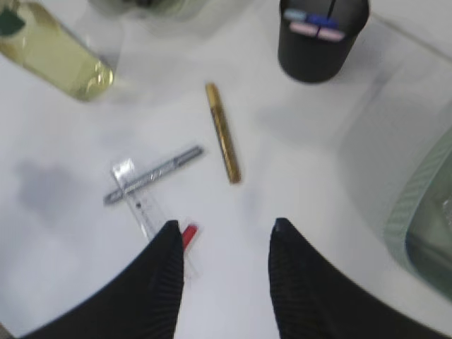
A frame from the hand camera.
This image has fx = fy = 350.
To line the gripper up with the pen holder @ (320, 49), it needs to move 9.5 cm to the right.
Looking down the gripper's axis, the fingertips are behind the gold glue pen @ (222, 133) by 27.7 cm.
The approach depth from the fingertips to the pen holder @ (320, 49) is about 23.6 cm.
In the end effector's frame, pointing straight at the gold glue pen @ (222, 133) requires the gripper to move down.
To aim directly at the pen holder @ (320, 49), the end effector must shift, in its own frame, up.
